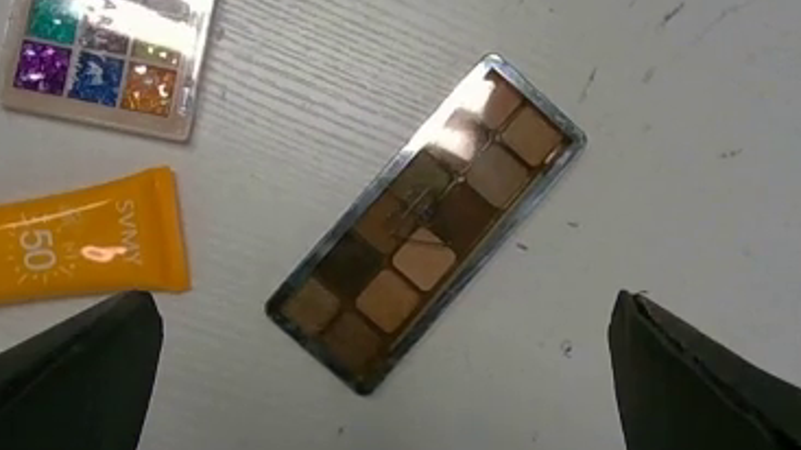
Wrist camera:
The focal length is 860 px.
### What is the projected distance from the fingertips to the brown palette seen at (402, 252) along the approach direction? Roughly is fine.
~111 millimetres

